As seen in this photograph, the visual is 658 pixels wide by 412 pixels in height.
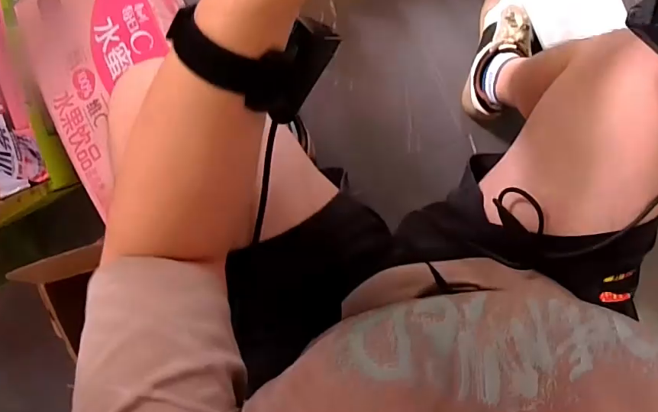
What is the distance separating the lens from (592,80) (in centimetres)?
36.5

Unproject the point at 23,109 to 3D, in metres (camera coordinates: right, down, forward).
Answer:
(-0.518, -0.121, 0.649)

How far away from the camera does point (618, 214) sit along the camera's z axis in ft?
1.219

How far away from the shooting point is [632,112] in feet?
1.073

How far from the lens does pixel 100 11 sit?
61.6cm

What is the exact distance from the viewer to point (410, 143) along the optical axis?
864 mm

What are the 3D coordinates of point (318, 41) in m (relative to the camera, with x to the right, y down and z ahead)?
(-0.009, -0.107, 0.297)

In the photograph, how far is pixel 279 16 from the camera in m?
0.227

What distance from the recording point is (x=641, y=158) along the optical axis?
0.340m

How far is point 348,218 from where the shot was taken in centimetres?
51.0

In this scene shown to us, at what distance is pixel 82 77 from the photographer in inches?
25.10
